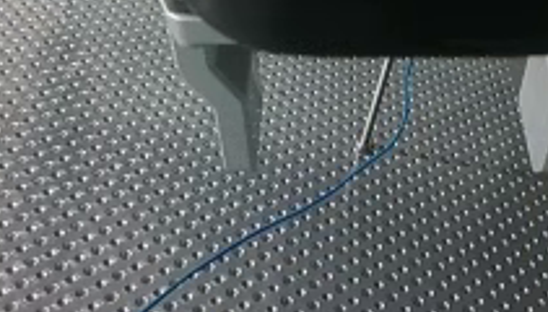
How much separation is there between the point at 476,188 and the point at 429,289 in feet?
0.470

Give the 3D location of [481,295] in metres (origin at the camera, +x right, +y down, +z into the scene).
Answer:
(0.162, 0.109, 0.611)

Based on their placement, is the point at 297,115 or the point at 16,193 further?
the point at 297,115

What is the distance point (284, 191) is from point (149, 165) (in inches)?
4.48

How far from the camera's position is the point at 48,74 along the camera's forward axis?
28.92 inches

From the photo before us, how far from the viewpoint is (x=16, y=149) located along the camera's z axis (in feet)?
2.144

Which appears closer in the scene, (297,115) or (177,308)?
(177,308)

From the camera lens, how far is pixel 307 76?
0.805m

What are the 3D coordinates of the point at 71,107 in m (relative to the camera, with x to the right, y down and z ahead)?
(-0.176, -0.042, 0.705)

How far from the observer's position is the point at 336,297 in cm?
58.5

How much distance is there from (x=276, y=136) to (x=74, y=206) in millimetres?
195

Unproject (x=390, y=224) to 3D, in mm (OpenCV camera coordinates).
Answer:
(98, 58, 656)

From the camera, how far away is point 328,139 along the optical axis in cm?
73.2

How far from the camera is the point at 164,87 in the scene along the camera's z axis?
75.0 cm

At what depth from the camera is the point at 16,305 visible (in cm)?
54.0

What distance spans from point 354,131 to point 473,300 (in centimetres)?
21.1

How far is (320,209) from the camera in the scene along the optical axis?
0.657 meters

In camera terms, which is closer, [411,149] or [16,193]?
[16,193]

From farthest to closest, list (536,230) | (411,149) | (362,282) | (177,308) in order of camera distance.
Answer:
(411,149) > (536,230) > (362,282) > (177,308)

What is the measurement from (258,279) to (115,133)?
19.4cm

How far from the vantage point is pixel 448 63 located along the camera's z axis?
0.874m

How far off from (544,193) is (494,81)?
18.2cm

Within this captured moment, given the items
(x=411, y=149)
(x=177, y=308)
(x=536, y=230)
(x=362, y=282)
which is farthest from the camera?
(x=411, y=149)
